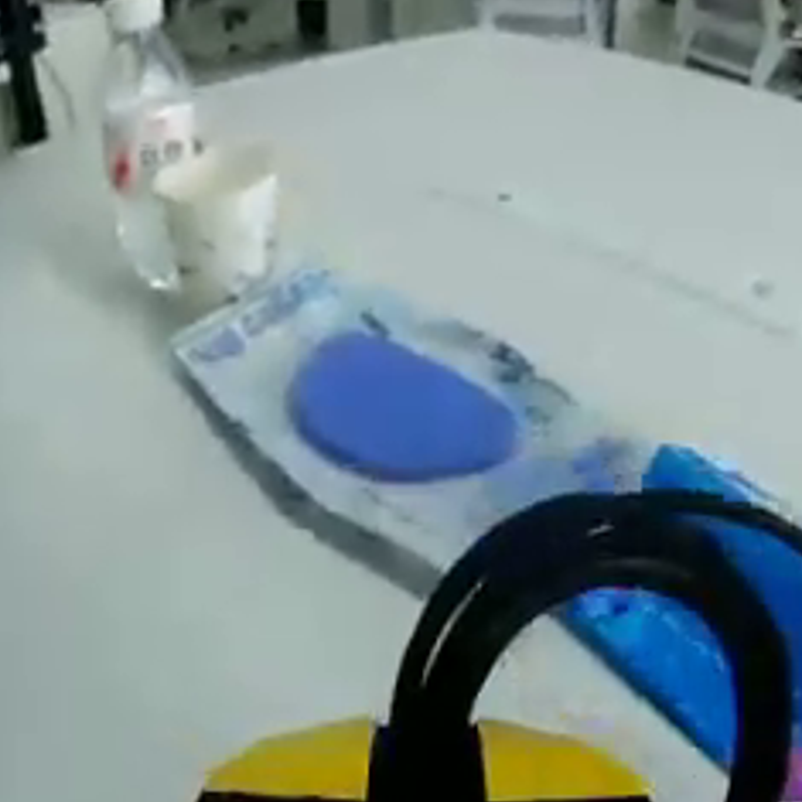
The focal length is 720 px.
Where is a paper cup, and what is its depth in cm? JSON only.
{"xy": [244, 216], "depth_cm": 34.3}
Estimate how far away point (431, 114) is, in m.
0.693
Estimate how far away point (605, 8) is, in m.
3.130
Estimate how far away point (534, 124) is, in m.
0.665
